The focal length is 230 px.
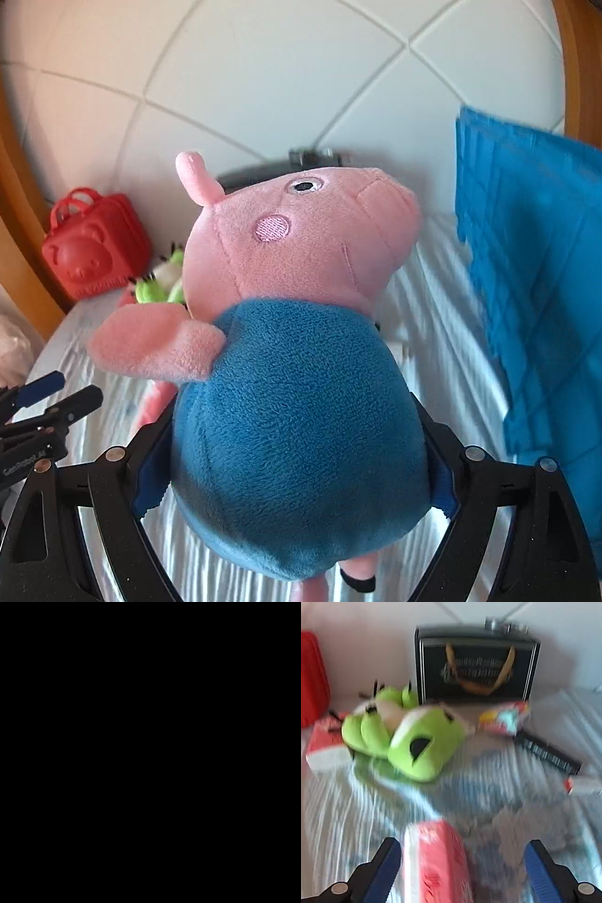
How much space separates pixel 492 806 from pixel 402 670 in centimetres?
44.5

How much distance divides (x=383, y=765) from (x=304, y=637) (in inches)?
14.11

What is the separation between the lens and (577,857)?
27.3 centimetres

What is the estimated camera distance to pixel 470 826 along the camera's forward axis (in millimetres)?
316

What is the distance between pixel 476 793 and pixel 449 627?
0.384 metres

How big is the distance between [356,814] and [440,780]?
146 mm

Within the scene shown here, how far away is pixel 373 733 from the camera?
34.7 cm

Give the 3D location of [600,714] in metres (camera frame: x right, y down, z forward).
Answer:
(0.412, -0.118, 0.553)

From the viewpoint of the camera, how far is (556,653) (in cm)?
63.1

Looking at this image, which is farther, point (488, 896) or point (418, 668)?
point (418, 668)

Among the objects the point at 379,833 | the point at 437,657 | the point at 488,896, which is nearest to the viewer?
the point at 488,896

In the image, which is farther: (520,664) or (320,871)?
(520,664)

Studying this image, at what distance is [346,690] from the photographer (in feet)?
1.973

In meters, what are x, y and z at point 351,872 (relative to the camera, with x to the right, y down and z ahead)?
(-0.136, 0.155, 0.260)

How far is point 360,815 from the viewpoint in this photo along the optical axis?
327 millimetres

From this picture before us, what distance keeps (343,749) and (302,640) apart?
28.3cm

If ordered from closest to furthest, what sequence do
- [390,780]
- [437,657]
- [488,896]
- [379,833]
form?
[488,896], [379,833], [390,780], [437,657]

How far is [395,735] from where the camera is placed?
34.2 cm

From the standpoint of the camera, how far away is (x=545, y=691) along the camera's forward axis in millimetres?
628

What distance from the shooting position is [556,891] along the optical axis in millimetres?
64

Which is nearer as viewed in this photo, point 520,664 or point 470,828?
point 470,828

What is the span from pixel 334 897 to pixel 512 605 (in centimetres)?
67.5

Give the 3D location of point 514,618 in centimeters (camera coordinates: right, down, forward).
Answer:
(16.6, -37.3, 55.1)
